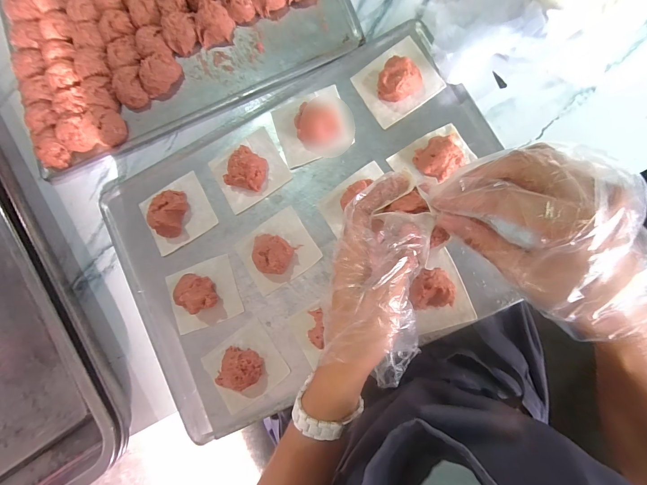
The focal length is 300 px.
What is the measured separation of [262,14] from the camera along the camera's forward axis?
0.374 m

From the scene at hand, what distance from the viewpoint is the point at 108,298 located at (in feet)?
1.258

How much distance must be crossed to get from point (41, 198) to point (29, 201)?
1.4 centimetres

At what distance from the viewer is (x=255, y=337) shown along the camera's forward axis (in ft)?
1.145

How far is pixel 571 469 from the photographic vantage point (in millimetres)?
191

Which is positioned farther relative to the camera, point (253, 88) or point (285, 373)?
point (253, 88)

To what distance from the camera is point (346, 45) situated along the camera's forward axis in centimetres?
35.5

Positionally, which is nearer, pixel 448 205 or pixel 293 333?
pixel 448 205

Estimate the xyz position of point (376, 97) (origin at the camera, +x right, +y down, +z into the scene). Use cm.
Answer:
(6.2, -17.0, 34.7)

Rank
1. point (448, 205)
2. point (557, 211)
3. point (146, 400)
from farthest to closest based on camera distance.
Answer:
1. point (146, 400)
2. point (448, 205)
3. point (557, 211)

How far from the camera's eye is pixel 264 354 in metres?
0.343

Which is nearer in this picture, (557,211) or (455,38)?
(557,211)

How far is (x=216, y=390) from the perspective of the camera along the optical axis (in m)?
0.347

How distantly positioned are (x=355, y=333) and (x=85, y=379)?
307mm

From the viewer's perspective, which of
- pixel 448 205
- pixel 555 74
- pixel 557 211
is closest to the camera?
pixel 557 211

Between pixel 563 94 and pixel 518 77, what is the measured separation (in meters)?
0.051

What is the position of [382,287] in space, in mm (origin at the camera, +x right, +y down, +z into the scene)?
(39, 29, 193)

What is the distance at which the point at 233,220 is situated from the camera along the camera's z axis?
0.366 m

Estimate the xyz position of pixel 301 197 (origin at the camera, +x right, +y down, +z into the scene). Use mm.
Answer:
(-26, -54, 353)

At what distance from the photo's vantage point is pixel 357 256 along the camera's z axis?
0.687 ft

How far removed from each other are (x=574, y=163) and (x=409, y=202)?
3.61 inches

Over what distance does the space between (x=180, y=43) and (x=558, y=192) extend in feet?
1.449

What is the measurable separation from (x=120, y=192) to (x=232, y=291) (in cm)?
20.0
